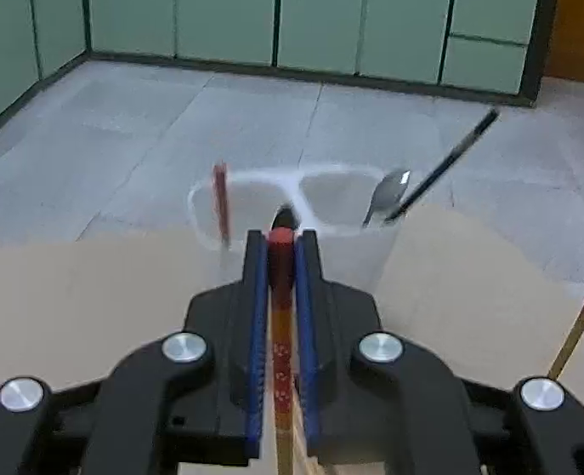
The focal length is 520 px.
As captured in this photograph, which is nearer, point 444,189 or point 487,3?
point 444,189

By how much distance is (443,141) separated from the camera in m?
1.856

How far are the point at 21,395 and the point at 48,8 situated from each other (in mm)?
2262

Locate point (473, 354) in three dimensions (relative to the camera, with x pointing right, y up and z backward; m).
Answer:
(0.152, -0.105, -0.421)

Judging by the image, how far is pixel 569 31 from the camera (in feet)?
7.917

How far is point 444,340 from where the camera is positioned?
17.08 inches

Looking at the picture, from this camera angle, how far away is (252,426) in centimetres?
7.7

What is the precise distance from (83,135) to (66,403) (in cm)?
183.2

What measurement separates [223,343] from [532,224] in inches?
60.95

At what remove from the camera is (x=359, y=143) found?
5.909ft

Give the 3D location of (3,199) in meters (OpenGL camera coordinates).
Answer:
(-0.845, 0.075, -1.373)

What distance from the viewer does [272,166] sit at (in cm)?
166.1

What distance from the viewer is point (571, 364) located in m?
0.405

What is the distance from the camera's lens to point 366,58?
2.147 meters

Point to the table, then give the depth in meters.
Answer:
(74, 330), 0.410 meters

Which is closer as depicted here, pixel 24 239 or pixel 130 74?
pixel 24 239

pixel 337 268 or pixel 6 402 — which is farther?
pixel 337 268

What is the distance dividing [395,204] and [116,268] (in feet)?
0.857
